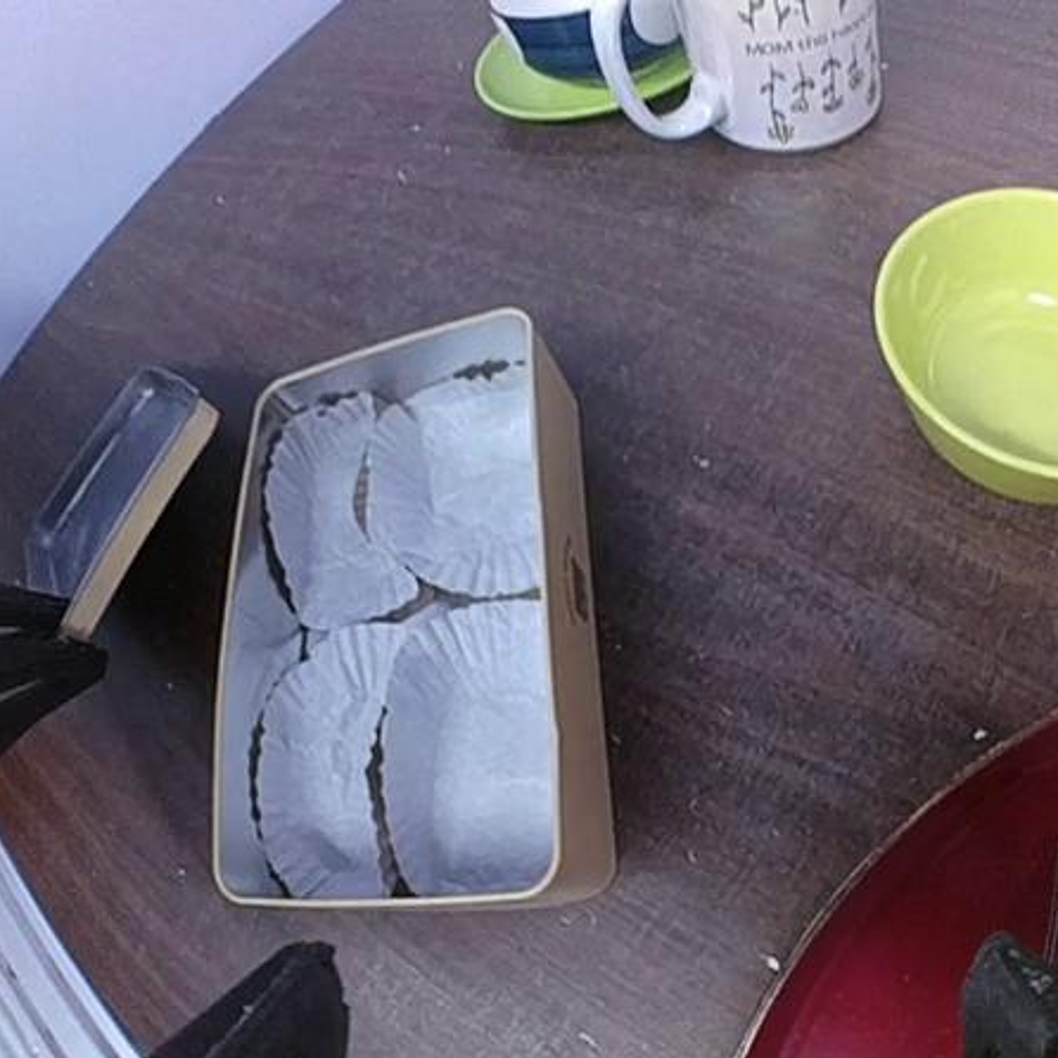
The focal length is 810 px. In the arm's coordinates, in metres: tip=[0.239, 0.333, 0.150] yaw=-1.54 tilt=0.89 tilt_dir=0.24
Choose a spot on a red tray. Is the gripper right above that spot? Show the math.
Red tray: pixel (852, 1044)
Where the gripper would land: (768, 950)
Error right in the image ≈ 0.023 m
Error up in the image ≈ -0.030 m
Image right, in the arm's axes = (cos(yaw), sin(yaw)) = (cos(-1.54), sin(-1.54)) = (0.031, -1.000)
Image up, in the arm's axes = (-sin(yaw), cos(yaw)) = (1.000, 0.031)
Move = error right · image right + error up · image up = 0.023 · (0.031, -1.000) + (-0.030) · (1.000, 0.031) = (-0.029, -0.024) m
New position = tip + move = (0.239, 0.333) + (-0.029, -0.024) = (0.210, 0.309) m
Length of the move = √((-0.029)² + (-0.024)²) = 0.038 m
Lined up (within 0.02 m)? 0.038 ≥ 0.02, so no
